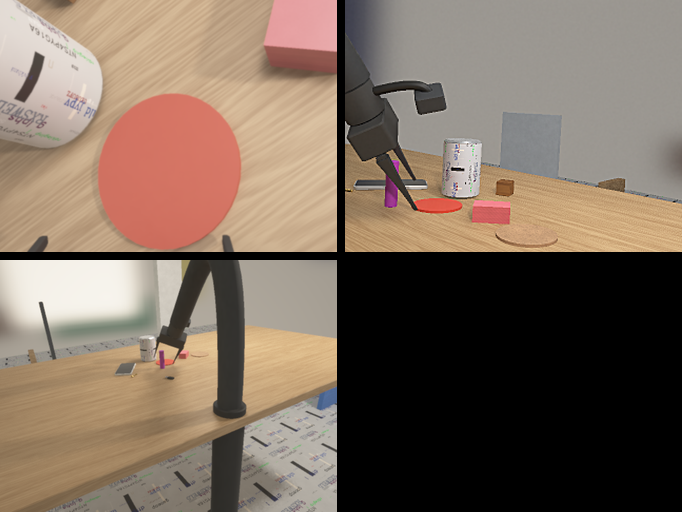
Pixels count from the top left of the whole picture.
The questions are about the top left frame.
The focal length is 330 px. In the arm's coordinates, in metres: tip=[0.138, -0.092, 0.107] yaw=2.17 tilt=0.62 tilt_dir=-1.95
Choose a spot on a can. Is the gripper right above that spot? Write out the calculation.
Can: at (33, 76)
Where the gripper would land if lowered straight down: (151, 236)
Gap right in the picture ≈ -0.040 m
Gap up in the picture ≈ 0.077 m
Picture right, in the arm's axes = (cos(yaw), sin(yaw)) = (cos(2.17), sin(2.17)) = (-0.564, 0.826)
Picture up, in the arm's axes = (-sin(yaw), cos(yaw)) = (-0.826, -0.564)
Move = gap right × picture right + gap up × picture up = -0.040 × (-0.564, 0.826) + 0.077 × (-0.826, -0.564) = (-0.041, -0.076) m
New position = tip + move = (0.138, -0.092) + (-0.041, -0.076) = (0.097, -0.168) m
Length of the move = √((-0.041)² + (-0.076)²) = 0.086 m
Lined up (within 0.02 m)? 0.086 ≥ 0.02, so no
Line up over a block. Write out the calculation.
Block: at (313, 16)
Where the gripper would land if lowered straight down: (151, 236)
Gap right in the picture ≈ 0.091 m
Gap up in the picture ≈ 0.099 m
Picture right, in the arm's axes = (cos(yaw), sin(yaw)) = (cos(2.17), sin(2.17)) = (-0.564, 0.826)
Picture up, in the arm's axes = (-sin(yaw), cos(yaw)) = (-0.826, -0.564)
Move = gap right × picture right + gap up × picture up = 0.091 × (-0.564, 0.826) + 0.099 × (-0.826, -0.564) = (-0.133, 0.019) m
New position = tip + move = (0.138, -0.092) + (-0.133, 0.019) = (0.005, -0.073) m
Length of the move = √((-0.133)² + 0.019²) = 0.134 m
Lined up before moving (within 0.02 m)? 0.134 ≥ 0.02, so no
